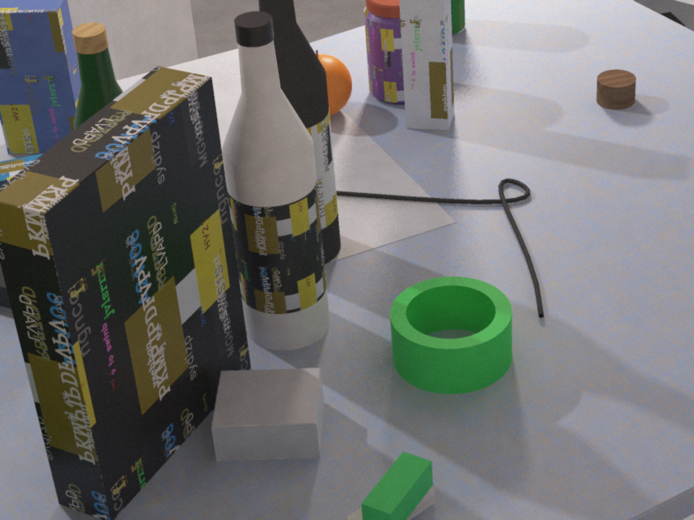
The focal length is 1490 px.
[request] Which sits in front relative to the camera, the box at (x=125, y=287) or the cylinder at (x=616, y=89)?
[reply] The box
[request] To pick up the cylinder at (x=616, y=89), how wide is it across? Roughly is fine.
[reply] 41 millimeters
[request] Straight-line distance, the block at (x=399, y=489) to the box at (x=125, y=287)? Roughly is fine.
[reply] 250 millimeters
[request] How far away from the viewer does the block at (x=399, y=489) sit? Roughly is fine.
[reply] 1097 millimeters
